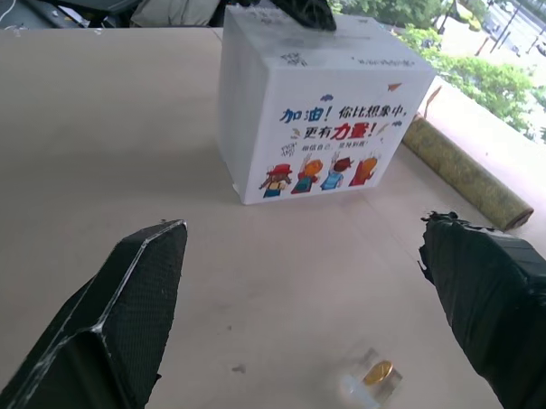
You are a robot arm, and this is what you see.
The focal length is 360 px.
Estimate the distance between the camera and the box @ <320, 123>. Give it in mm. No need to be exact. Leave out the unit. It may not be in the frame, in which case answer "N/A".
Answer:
295
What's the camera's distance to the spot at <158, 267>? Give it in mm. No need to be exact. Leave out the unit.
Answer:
81
